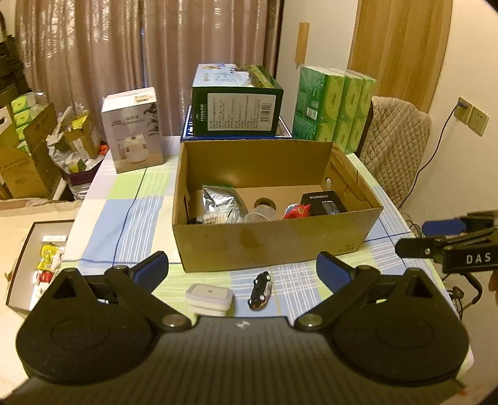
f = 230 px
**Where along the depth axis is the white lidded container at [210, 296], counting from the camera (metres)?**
Around 0.294 m

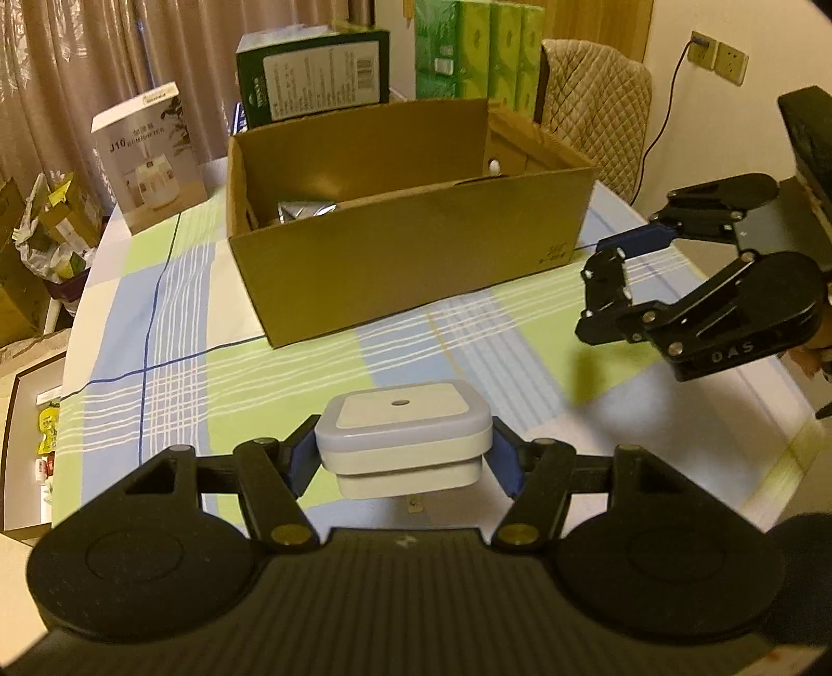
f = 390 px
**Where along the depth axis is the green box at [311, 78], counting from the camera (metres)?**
Around 0.415 m

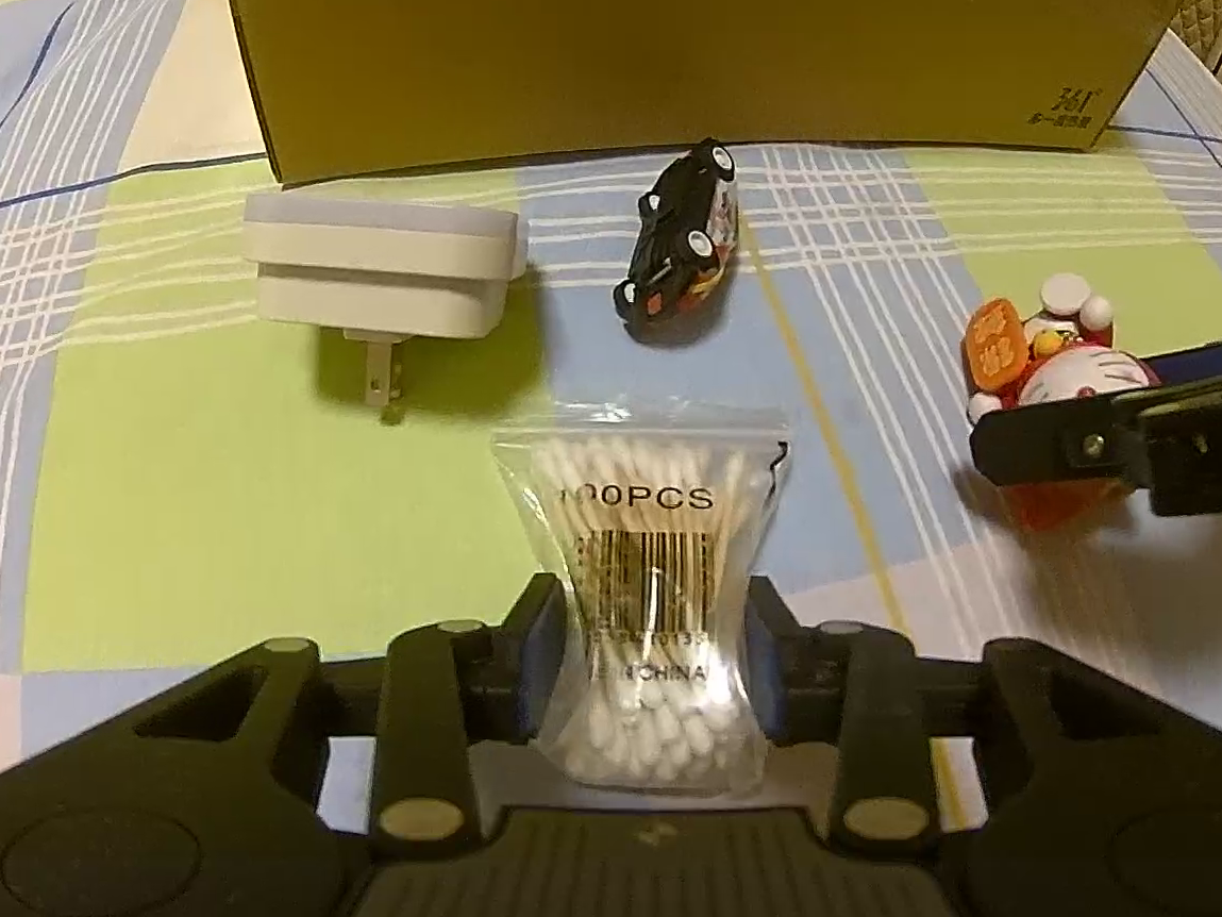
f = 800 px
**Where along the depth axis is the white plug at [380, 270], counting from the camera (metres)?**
Around 0.158 m

